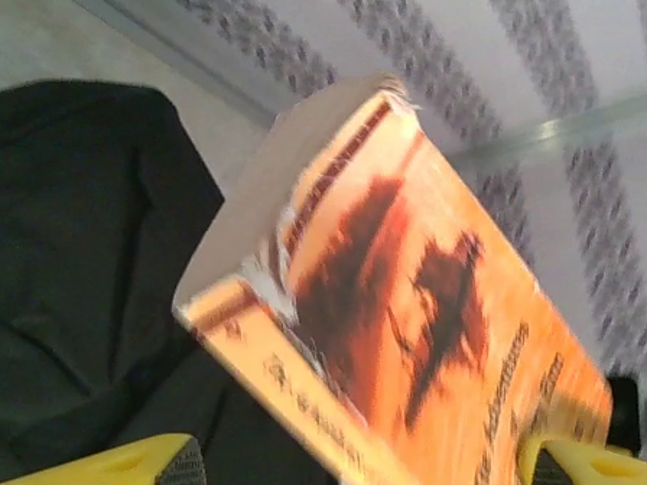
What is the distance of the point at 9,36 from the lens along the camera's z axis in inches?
18.47

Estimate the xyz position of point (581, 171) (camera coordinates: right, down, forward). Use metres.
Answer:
(0.365, -0.101, 0.783)

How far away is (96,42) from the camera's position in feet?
1.773

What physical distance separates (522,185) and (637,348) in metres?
0.282

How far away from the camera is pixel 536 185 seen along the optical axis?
81.6 centimetres

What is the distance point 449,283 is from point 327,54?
0.546 meters

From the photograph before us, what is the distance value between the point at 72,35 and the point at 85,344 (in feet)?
1.041

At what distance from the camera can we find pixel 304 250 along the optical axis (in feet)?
0.443

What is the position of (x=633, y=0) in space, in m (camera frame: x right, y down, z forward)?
(0.334, -0.261, 0.593)

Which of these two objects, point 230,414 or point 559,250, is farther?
point 559,250

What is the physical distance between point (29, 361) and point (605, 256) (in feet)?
2.243

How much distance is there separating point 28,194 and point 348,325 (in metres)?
0.269

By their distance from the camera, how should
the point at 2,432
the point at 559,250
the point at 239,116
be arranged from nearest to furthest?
1. the point at 2,432
2. the point at 239,116
3. the point at 559,250

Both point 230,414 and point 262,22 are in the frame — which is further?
point 262,22

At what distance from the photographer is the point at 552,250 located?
77.7 centimetres

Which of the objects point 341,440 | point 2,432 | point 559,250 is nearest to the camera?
point 341,440

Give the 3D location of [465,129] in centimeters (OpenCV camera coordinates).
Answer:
(20.9, -16.6, 82.5)

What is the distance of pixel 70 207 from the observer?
0.355 m

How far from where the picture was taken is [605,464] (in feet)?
0.253

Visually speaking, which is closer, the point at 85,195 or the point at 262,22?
the point at 85,195

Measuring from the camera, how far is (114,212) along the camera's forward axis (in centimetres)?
37.9

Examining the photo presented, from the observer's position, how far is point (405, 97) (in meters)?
0.186

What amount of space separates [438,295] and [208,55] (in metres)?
0.563
